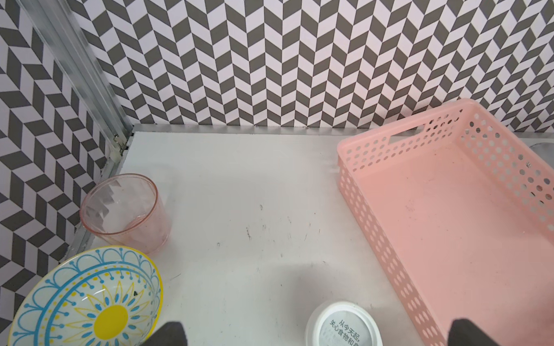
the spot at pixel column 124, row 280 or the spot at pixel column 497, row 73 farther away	spot at pixel column 497, row 73
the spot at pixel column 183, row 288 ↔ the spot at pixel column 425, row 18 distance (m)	0.472
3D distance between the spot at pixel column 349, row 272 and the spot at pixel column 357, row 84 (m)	0.283
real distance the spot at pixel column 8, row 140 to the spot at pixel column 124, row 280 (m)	0.192
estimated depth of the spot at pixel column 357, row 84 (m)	0.454
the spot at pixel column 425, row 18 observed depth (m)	0.377
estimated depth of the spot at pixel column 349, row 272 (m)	0.356
